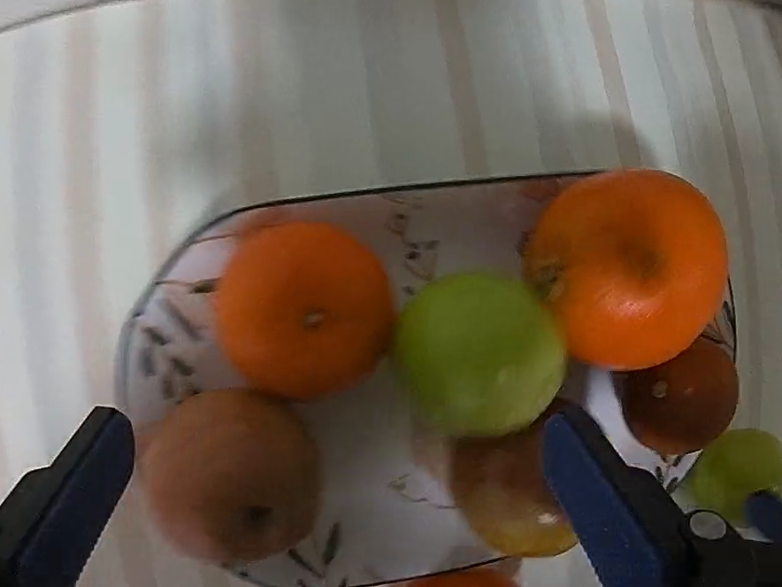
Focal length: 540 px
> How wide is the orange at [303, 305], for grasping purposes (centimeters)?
about 6.0 centimeters
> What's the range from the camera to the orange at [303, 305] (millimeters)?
about 171 millimeters
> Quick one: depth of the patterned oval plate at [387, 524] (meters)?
about 0.215 meters
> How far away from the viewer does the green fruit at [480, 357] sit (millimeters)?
about 159 millimeters
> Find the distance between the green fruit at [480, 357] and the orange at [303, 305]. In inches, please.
about 2.3 inches
